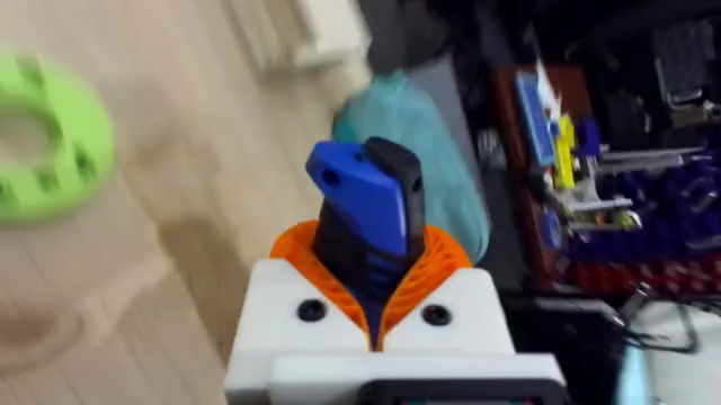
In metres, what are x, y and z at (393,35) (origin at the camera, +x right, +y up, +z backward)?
(0.159, 0.909, -2.311)

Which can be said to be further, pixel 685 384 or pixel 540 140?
pixel 685 384

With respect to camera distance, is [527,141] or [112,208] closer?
[112,208]

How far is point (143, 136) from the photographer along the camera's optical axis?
0.27 metres

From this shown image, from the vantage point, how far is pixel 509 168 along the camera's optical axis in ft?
4.18

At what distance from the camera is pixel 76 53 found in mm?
247

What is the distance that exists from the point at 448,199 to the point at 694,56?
3.51m

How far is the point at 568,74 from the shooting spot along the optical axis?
2164 mm

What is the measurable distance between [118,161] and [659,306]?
2.49 metres

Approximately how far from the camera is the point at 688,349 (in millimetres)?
1721

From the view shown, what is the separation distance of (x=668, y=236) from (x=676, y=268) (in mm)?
257

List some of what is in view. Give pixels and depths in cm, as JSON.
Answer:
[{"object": "screwdriver", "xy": [363, 214], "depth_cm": 14.8}]

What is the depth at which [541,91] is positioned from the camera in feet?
4.82

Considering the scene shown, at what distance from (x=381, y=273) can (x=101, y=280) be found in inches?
6.95

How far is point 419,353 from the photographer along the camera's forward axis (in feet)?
0.39

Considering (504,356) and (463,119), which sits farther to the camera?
(463,119)

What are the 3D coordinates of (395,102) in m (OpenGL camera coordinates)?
(0.029, 0.089, -0.390)

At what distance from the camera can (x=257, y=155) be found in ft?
1.11
